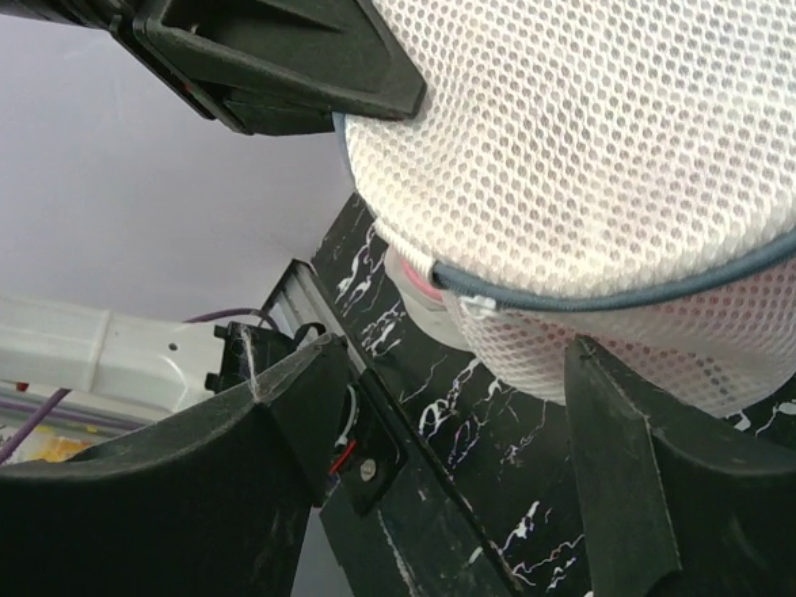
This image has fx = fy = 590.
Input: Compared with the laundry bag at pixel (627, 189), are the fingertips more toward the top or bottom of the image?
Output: Bottom
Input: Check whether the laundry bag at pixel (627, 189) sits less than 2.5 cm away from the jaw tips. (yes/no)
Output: No
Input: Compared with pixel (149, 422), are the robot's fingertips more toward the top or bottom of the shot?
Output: Top
